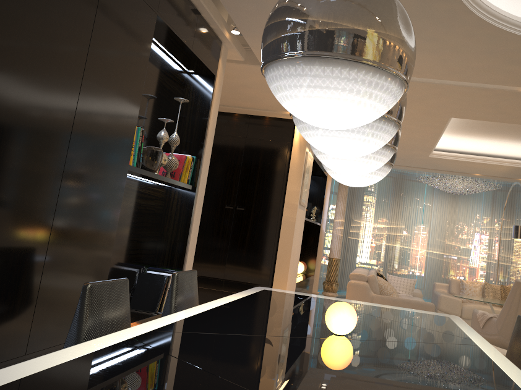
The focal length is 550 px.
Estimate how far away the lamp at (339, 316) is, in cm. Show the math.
Opposite edges: (341, 301), (341, 335)
True span ≈ 13.4 cm
Span in pixels = 335 - 301 = 34 px
Distance = focal length · true span / span in pixels = 550 · 13.4 / 34 = 216.8 cm
